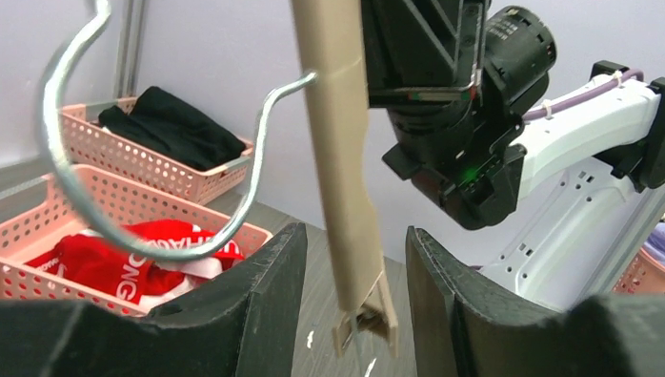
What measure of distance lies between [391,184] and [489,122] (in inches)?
20.33

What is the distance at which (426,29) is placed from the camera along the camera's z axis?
15.3cm

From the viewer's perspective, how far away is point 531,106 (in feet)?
0.98

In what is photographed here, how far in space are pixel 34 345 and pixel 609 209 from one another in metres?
0.51

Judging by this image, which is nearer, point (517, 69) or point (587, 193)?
point (517, 69)

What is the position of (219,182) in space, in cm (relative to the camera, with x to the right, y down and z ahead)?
(-20.2, -1.0, 75.6)

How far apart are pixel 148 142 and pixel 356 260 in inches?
28.82

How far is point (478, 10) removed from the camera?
189 millimetres

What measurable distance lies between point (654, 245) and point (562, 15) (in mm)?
502

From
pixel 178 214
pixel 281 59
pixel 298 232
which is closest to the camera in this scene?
pixel 298 232

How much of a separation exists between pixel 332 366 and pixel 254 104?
541mm

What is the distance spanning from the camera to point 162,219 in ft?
1.98

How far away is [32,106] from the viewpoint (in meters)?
0.72

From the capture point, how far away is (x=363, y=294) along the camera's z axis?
0.509 ft

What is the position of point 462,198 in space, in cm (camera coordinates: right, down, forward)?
(9.5, 0.7, 29.5)

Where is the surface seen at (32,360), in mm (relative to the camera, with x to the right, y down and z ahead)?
(-23, 13, 33)

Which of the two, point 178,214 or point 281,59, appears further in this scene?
point 281,59

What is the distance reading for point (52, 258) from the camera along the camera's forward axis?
51.2cm

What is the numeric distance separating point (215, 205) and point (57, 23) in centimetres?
39.5

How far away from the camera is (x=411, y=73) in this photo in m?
0.17

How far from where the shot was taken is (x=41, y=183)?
0.53 metres

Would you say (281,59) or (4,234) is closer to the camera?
(4,234)

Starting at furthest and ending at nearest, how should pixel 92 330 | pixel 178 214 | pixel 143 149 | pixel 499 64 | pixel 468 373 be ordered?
pixel 143 149, pixel 178 214, pixel 499 64, pixel 468 373, pixel 92 330
